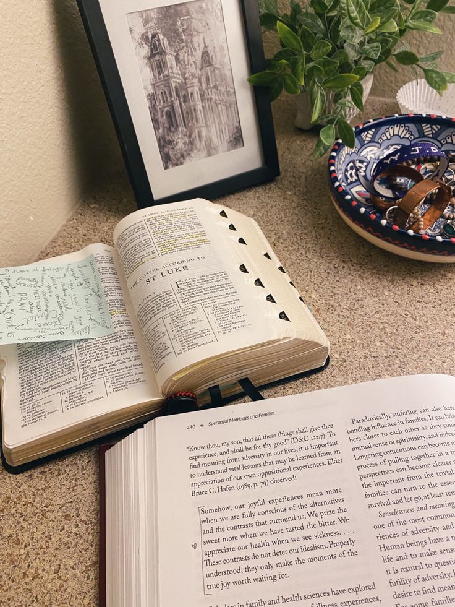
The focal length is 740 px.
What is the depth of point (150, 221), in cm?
74.8
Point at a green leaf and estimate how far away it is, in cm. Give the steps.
Location: (317, 102)
Endpoints: (315, 121), (318, 86)
Size in the image = √((318 − 315)² + (121 − 86)²) = 35 px
Real size ≈ 3.9 cm
Distance from the camera = focal length × real size ÷ size in the image = 740 × 3.9 ÷ 35 = 82.5 cm
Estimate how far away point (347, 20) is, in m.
0.775
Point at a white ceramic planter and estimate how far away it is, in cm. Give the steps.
Location: (329, 106)
Endpoints: (295, 116), (370, 90)
Size in the image = √((370 − 295)² + (116 − 90)²) = 79 px
Real size ≈ 10.3 cm
Distance from the camera = focal length × real size ÷ size in the image = 740 × 10.3 ÷ 79 = 96.5 cm
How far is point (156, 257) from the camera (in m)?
0.719
